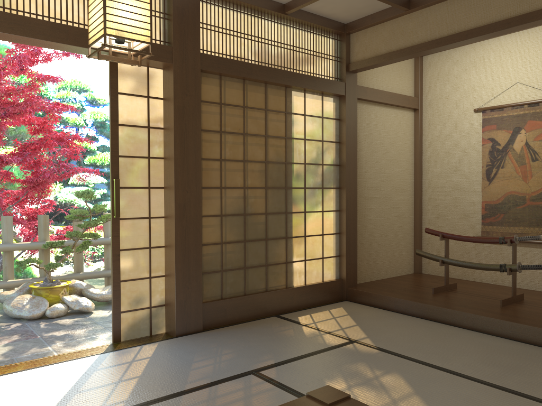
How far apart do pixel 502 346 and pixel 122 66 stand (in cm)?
366

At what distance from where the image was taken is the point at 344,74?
5070mm

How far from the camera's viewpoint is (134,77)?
3.80 m

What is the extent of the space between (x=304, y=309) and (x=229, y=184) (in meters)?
1.49

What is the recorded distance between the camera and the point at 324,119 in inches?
197

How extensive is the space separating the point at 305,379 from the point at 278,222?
1.91 m

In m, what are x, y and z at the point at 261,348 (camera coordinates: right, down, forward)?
(-0.07, 1.10, 3.55)

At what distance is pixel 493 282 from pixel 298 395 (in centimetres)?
349

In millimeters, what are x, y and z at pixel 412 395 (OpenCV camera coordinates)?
(817, 1114, 2718)

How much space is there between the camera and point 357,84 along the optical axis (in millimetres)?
5177

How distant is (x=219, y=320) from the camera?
4157mm

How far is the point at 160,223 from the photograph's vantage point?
13.0 ft

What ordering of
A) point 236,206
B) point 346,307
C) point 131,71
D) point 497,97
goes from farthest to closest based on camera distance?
point 497,97, point 346,307, point 236,206, point 131,71

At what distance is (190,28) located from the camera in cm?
389

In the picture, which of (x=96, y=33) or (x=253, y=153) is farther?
(x=253, y=153)

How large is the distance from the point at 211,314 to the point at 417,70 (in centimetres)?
399

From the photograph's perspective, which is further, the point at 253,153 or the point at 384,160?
the point at 384,160

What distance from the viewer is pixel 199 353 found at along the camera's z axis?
135 inches

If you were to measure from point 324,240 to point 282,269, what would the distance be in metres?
0.63

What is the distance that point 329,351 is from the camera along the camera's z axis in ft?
11.3

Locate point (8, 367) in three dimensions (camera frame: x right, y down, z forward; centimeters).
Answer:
(-180, 112, 321)

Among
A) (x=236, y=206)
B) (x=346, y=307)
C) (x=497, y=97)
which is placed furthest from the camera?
(x=497, y=97)

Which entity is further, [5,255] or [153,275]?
[5,255]
